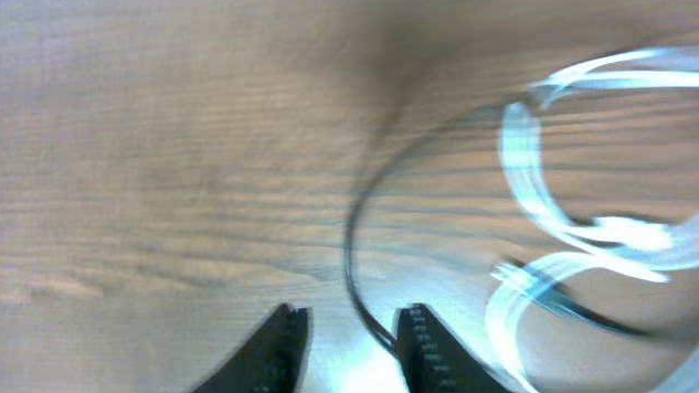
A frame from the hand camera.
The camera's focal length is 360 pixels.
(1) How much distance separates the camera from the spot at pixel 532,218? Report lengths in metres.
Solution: Approximately 0.219 m.
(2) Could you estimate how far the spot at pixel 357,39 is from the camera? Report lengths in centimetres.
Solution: Depth: 23.2 cm.
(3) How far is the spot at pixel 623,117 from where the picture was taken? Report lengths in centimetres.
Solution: Roughly 21.1 cm.
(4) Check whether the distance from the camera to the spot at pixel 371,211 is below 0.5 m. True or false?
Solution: true
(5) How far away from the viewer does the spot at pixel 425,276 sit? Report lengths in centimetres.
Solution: Around 23.0 cm.
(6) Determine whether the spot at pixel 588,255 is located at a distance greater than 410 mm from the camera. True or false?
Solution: false
